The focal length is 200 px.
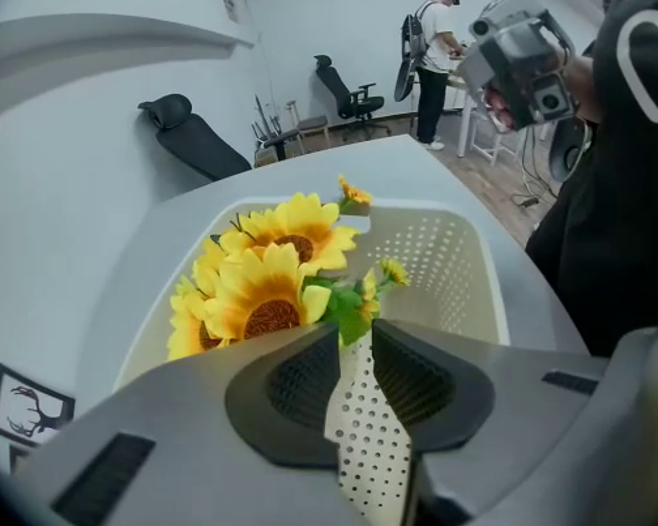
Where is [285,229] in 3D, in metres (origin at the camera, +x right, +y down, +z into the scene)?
(-0.033, -0.025, 0.147)

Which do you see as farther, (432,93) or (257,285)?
(432,93)

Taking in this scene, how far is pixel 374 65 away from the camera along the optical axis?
171.8 cm

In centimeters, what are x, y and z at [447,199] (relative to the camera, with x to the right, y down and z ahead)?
(22.3, -11.7, 31.6)

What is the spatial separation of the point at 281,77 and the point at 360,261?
113.09 inches

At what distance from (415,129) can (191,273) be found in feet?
8.932

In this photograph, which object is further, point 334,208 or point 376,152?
point 376,152

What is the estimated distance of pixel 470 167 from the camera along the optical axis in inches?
56.78

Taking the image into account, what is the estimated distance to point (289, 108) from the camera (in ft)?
5.409

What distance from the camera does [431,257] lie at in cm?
17.3

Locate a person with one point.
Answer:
(436, 43)

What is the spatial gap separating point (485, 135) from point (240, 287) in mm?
3069

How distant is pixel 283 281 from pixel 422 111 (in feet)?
7.256

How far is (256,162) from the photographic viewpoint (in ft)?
5.627

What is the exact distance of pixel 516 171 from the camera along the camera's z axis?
127.2cm

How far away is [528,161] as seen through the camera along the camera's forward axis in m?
1.292

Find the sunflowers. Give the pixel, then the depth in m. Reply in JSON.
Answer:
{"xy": [268, 279], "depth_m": 0.111}

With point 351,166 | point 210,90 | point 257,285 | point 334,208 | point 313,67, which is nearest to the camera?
point 257,285

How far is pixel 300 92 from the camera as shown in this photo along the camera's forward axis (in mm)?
1986
